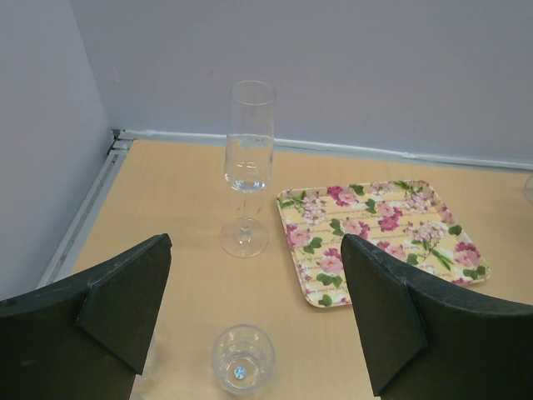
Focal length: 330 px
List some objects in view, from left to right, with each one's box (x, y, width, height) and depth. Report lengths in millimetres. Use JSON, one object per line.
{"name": "clear drinking glass", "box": [212, 324, 64, 70], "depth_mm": 383}
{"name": "clear drinking glass", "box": [220, 81, 56, 177], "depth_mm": 357}
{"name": "floral tray", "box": [277, 181, 213, 126], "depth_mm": 553}

